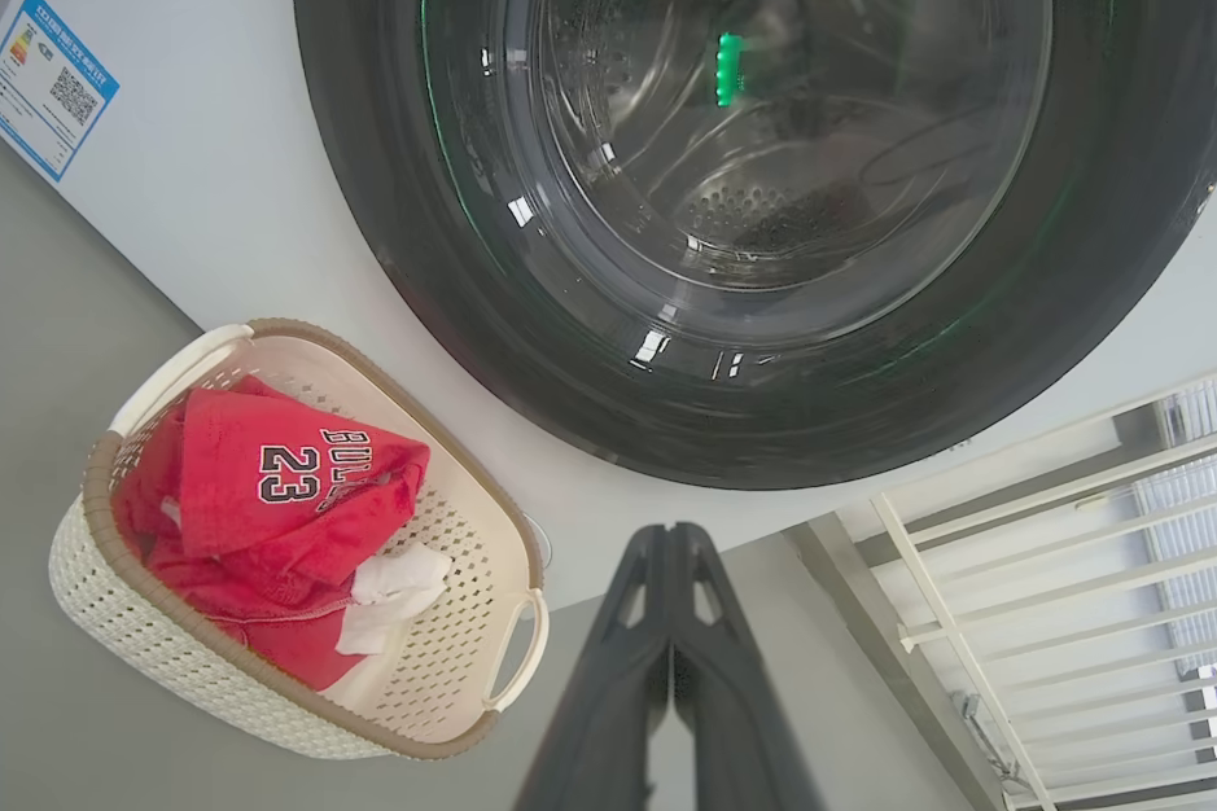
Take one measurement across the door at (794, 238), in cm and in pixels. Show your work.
Physical size: about 47.3 cm
Edge pixels: (363, 238), (1186, 238)
Apparent size = 1186 - 363 = 823 px
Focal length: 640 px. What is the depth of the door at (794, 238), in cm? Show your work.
Distance = focal length * physical size / apparent size = 640 * 47.3 / 823 = 36.8 cm
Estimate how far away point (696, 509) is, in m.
0.54
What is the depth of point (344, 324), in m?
0.49
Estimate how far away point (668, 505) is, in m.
0.55
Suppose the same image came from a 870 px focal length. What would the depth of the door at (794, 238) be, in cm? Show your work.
Distance = focal length * physical size / apparent size = 870 * 47.3 / 823 = 50.0 cm
